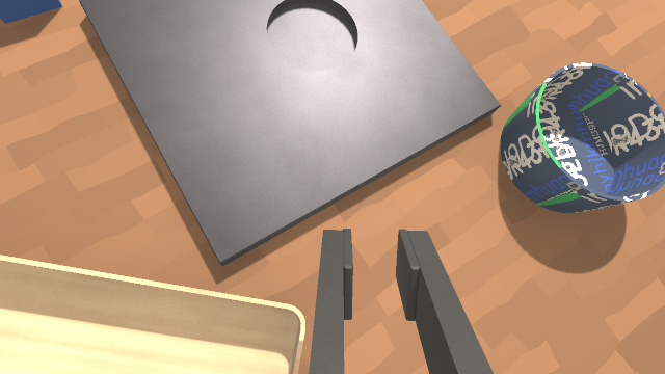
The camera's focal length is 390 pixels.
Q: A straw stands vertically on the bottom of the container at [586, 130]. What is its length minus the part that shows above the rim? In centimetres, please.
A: 2.8 cm
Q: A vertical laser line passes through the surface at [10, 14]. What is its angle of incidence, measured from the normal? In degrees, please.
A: 90 deg
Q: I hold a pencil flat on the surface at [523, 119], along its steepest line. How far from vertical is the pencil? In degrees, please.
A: 3 deg
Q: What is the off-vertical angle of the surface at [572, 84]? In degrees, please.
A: 4 deg
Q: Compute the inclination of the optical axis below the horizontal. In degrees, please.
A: 71 deg
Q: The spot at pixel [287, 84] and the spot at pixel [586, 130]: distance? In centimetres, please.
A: 15.5 cm
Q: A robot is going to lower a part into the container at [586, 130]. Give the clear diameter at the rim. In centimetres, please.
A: 6.2 cm
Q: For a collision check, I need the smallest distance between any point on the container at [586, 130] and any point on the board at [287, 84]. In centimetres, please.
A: 0.7 cm
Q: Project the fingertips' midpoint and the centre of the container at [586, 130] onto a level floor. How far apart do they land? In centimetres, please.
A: 12.5 cm
